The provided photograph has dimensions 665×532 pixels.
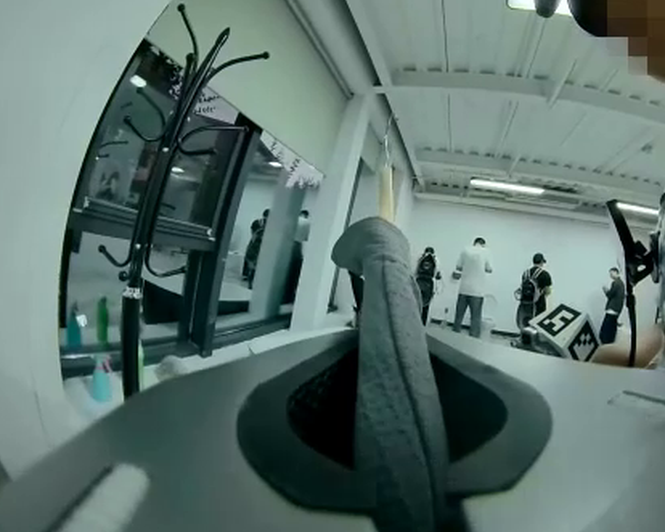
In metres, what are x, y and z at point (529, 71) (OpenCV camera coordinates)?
(1.507, -1.499, 1.098)

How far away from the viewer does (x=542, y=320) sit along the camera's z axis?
0.984 ft

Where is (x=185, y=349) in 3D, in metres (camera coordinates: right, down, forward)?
(-0.793, 0.465, 1.276)

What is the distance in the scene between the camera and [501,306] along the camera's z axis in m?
3.403

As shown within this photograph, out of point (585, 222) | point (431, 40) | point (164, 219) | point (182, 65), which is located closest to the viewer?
point (182, 65)

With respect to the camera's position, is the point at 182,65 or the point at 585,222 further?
the point at 585,222

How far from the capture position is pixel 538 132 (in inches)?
69.14

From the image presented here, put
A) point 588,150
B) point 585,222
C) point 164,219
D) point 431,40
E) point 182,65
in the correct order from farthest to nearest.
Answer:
point 585,222
point 588,150
point 431,40
point 164,219
point 182,65

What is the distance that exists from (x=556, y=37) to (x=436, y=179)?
288.4 cm

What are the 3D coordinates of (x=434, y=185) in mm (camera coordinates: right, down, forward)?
(1734, -1358, 3738)

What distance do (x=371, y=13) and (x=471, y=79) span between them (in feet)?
3.233

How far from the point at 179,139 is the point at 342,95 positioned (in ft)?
5.743

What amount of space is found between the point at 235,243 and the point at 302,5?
1687 millimetres

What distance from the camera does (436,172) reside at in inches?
134.99

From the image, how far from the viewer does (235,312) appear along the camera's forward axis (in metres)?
2.019

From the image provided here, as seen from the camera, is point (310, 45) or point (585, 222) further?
point (585, 222)

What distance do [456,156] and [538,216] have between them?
188.2 centimetres

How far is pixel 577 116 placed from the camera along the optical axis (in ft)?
4.158

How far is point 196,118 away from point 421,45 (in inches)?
66.80

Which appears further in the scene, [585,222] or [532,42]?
[585,222]

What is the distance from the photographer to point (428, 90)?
1.624 metres

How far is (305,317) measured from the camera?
1.985 metres

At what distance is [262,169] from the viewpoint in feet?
5.338
